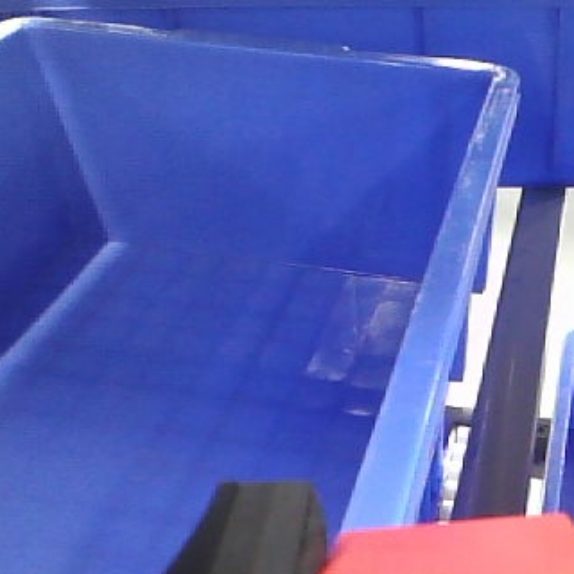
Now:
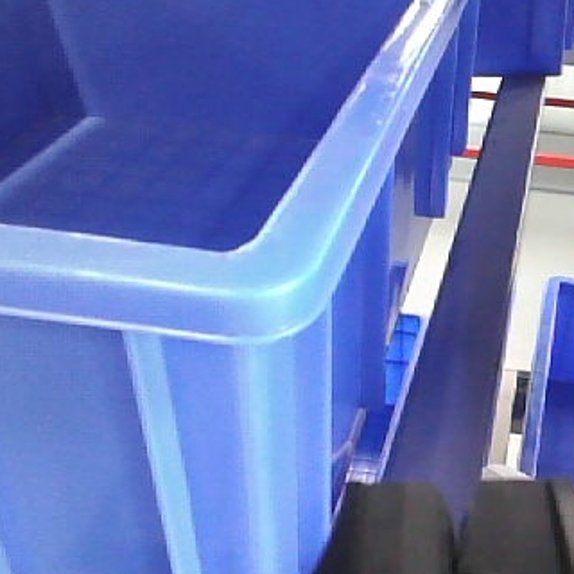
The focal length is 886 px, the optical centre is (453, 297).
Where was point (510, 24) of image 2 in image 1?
[532, 138]
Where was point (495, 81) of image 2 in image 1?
[517, 189]
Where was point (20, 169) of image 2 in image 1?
[45, 313]
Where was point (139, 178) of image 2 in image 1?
[162, 322]
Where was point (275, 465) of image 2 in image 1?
out of view
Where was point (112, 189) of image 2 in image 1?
[135, 338]
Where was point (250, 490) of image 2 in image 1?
out of view
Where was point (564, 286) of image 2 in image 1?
out of view
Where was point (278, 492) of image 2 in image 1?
out of view
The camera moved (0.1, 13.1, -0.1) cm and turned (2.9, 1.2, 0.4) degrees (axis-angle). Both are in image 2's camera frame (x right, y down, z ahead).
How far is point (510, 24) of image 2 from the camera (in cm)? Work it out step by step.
Same point in image 1: (532, 138)
Lens distortion: small
Corrected for the turn = (532, 138) rotated by (-2.9, -1.2, -0.4) degrees = (512, 184)
Parallax in y = 184 - 24 = 160 px
Pixels from centre = 184 - 297 = -113 px
Depth = (focal length * move down - pixels from centre * move ahead) / parallax = (886 * 13.1 - (-113) * (-0.1)) / 160 = (11606.6 - 11.3) / 160 = 11595.3 / 160 = 72.5 cm
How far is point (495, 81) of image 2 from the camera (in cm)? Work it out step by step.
Same point in image 1: (517, 189)
Lens distortion: small
Corrected for the turn = (517, 189) rotated by (-2.9, -1.2, -0.4) degrees = (498, 234)
Parallax in y = 234 - 81 = 153 px
Pixels from centre = 234 - 297 = -63 px
Depth = (focal length * move down - pixels from centre * move ahead) / parallax = (886 * 13.1 - (-63) * (-0.1)) / 153 = (11606.6 - 6.3) / 153 = 11600.3 / 153 = 75.8 cm
